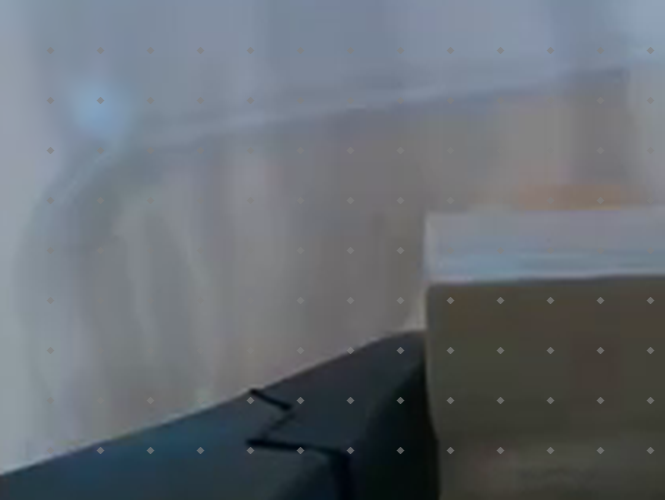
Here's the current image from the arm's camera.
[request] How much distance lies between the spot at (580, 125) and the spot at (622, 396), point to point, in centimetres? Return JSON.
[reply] {"value_cm": 10.2}
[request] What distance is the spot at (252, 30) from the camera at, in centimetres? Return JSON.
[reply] {"value_cm": 17.7}
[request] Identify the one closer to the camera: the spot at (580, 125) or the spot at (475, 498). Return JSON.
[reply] {"value": "spot at (475, 498)"}
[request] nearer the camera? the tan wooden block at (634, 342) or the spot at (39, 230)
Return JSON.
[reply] {"value": "tan wooden block at (634, 342)"}
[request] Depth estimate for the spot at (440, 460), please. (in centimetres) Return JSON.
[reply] {"value_cm": 9.2}
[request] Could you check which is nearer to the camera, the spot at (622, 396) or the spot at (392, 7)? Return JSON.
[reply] {"value": "spot at (622, 396)"}
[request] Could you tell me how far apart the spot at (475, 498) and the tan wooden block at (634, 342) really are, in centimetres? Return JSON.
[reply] {"value_cm": 2.2}
